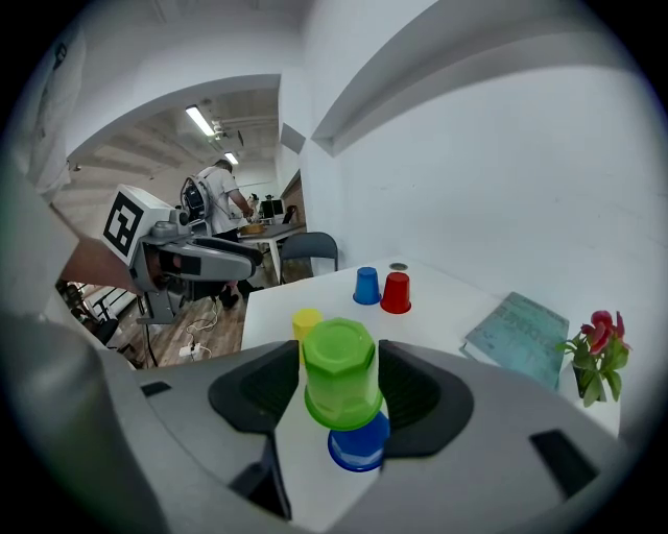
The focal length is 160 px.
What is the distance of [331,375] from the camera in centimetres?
8.0

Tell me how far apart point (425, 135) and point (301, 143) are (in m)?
1.031

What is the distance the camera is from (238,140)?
290.5 cm

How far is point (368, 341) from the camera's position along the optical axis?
96 mm

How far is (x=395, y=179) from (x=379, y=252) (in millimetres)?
370

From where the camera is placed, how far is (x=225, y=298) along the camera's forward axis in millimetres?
1757

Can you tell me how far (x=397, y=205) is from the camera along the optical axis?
2.025 feet

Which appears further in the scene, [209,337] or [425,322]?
[209,337]

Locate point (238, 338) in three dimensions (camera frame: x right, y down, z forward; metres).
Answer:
(-0.978, 0.719, 1.312)

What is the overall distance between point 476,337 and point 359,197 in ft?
2.790

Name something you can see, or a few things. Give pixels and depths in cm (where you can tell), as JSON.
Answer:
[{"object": "blue cup", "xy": [359, 443]}, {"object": "green cup", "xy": [340, 373], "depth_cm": 8.1}]

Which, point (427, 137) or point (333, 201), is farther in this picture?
point (333, 201)

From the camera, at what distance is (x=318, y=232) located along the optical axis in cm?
116.7

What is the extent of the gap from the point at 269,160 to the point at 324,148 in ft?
15.248

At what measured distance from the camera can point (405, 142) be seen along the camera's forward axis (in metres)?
0.471

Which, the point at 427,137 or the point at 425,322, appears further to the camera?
the point at 427,137

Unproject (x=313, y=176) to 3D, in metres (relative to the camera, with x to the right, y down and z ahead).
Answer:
(-0.187, -0.660, 1.085)

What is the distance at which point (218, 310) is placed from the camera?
1.725 metres
